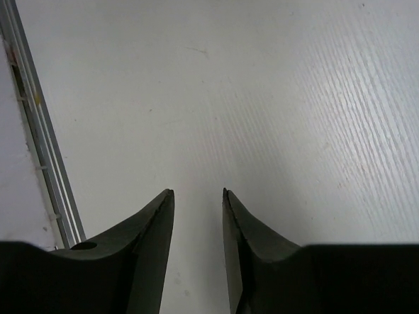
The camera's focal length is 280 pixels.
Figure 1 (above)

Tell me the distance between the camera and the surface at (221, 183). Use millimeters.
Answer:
about 262 millimetres
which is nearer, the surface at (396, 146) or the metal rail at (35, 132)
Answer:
the surface at (396, 146)
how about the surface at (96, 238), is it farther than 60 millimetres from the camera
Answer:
yep
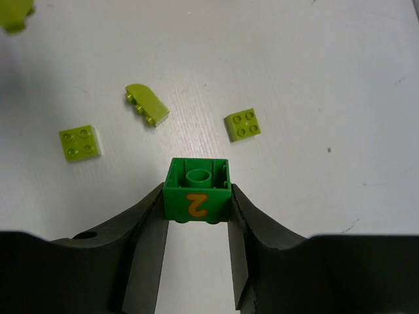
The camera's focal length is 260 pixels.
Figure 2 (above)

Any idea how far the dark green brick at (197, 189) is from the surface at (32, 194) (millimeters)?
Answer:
about 234 millimetres
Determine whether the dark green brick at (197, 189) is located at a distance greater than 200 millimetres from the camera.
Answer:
nope
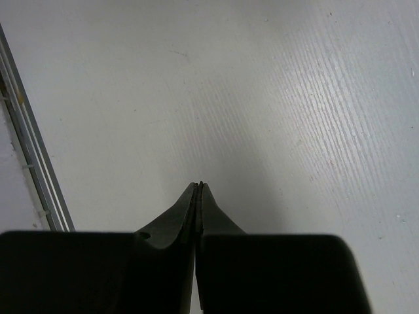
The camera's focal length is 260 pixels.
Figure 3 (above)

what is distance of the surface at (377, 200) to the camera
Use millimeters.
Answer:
about 220 millimetres
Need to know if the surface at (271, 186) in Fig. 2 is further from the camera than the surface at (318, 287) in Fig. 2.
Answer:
yep
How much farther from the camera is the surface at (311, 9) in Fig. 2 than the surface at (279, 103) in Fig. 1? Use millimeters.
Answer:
106 millimetres
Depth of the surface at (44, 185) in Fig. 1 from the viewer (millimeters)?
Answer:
about 341 millimetres
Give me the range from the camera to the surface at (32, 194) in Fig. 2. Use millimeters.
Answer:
about 265 millimetres
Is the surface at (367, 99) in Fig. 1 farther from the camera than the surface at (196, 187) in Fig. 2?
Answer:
yep
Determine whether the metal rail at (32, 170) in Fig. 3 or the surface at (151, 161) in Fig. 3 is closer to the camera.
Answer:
the surface at (151, 161) in Fig. 3
